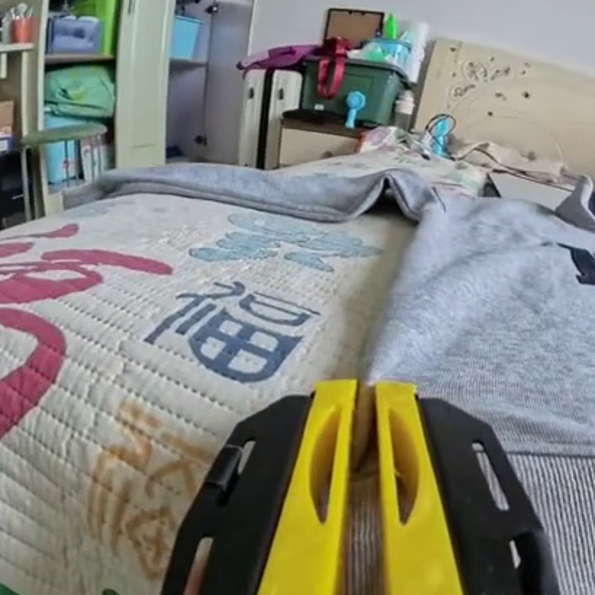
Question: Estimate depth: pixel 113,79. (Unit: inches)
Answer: 85.3

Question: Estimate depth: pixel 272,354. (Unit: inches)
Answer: 8.6

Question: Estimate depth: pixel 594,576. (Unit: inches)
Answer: 3.7

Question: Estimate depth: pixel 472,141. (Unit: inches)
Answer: 74.3

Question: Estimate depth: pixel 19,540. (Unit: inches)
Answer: 6.6

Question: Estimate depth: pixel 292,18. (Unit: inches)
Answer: 97.3

